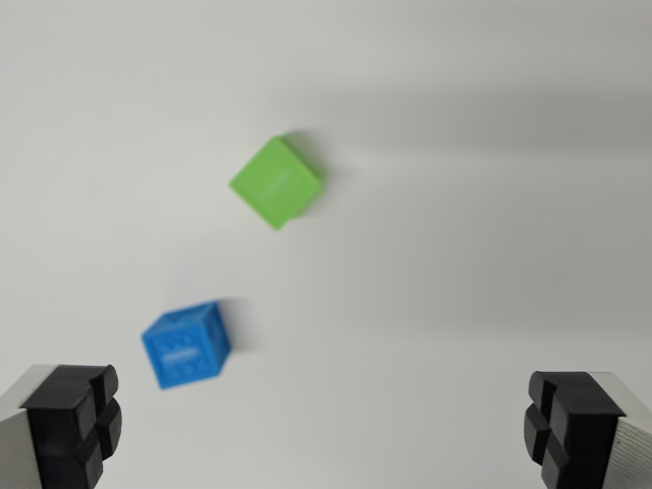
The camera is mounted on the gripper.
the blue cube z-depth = 440 mm
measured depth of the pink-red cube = can't see any pink-red cube
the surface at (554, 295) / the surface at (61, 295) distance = 458 mm
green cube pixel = (276, 180)
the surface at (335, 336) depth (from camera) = 489 mm
